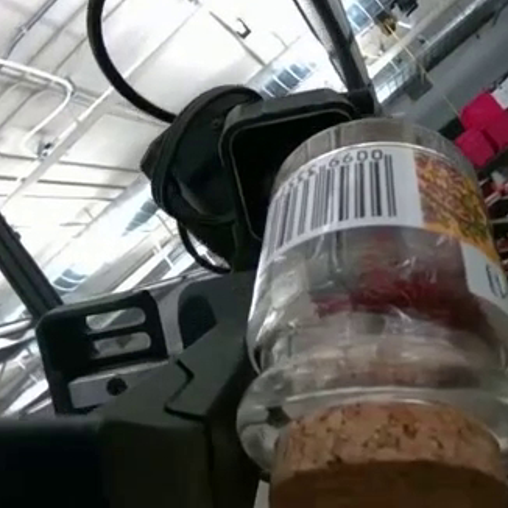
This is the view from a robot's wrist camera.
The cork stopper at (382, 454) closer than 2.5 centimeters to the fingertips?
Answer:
no
